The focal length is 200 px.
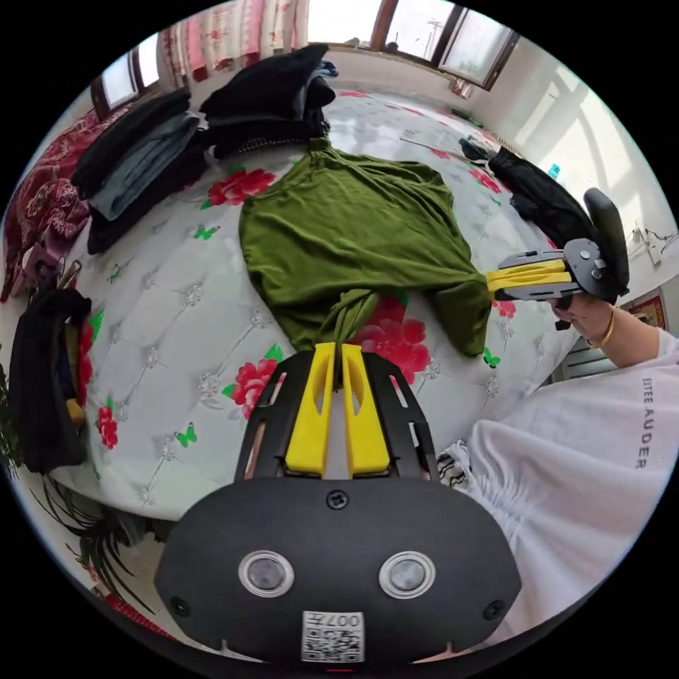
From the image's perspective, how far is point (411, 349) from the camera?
0.872 feet

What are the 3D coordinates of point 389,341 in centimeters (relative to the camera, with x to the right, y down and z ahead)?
(6.4, -0.5, 26.6)

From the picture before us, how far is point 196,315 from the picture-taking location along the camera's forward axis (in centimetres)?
24.7

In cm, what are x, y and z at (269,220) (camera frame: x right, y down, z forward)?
(-12.2, -20.9, 28.3)

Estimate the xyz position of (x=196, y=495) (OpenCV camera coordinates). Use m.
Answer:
(-0.207, 0.213, 0.185)

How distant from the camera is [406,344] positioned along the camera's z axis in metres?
0.267

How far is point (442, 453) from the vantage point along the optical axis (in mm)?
232

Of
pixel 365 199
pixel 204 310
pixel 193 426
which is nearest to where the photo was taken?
pixel 193 426

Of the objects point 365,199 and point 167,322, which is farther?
point 365,199

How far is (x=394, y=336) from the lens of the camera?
0.268 meters

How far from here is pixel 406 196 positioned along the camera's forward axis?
31.0cm

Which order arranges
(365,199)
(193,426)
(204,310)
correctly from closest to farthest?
(193,426), (204,310), (365,199)

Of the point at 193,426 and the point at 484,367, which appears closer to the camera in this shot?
the point at 193,426

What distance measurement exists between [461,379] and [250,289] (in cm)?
33.5

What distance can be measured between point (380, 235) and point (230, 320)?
0.843 feet

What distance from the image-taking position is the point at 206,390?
227 mm

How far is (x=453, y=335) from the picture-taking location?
0.891 feet

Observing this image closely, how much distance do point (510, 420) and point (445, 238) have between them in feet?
1.109

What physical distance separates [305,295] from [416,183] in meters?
0.378

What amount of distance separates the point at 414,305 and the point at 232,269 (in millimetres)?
282

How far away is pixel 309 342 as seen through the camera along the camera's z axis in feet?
0.831

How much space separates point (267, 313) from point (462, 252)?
0.346 metres
